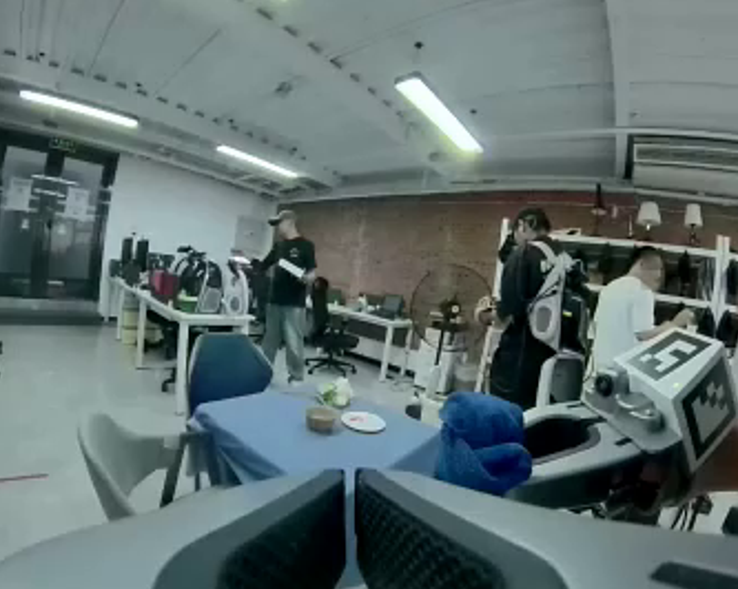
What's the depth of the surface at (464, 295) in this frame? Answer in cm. Approx. 418.6 cm.
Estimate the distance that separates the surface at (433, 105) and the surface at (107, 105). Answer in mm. Approx. 3335 mm.
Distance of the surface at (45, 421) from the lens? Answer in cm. Approx. 156.0 cm.
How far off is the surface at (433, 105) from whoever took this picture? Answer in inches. Approx. 92.1 in.
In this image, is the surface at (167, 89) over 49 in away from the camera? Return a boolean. True
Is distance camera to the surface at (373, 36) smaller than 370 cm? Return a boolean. True
